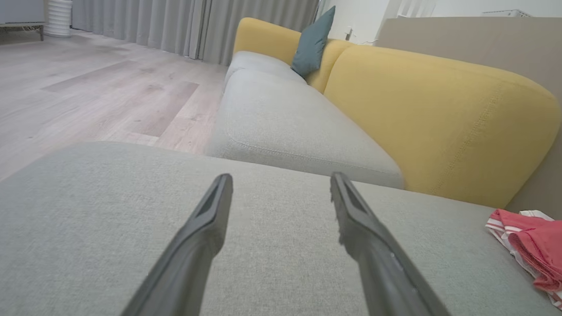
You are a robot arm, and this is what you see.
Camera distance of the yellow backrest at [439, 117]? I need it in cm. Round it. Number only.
71
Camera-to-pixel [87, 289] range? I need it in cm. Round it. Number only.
19
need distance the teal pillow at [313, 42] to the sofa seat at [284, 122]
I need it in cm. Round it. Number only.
131
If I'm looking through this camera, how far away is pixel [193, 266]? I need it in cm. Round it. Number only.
7
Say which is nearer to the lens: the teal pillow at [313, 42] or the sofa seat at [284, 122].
sofa seat
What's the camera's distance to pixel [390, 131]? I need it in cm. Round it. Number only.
91
